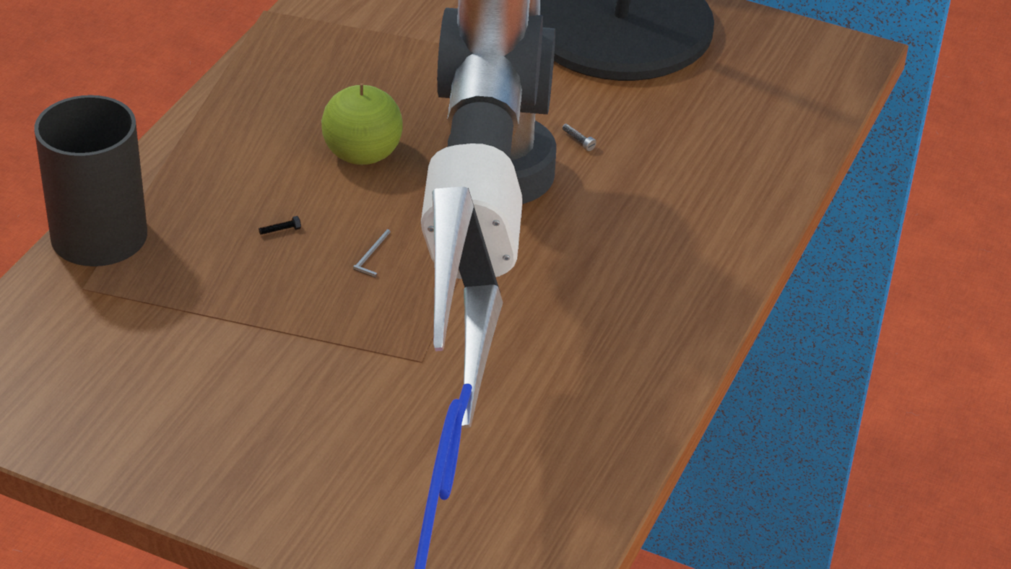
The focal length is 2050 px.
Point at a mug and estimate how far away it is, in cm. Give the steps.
Location: (92, 183)
Edge pixels: (80, 95), (105, 265)
Size in the image = sqrt((105 - 80)^2 + (265 - 95)^2) = 172 px
Actual size ≈ 12.8 cm
Depth = focal length * actual size / size in the image = 2050 * 12.8 / 172 = 152.6 cm
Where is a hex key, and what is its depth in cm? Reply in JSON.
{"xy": [368, 254], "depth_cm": 156.0}
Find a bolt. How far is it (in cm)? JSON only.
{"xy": [586, 141], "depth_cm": 166.6}
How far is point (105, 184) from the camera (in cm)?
149.6
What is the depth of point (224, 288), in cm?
153.0
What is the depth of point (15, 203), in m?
2.966
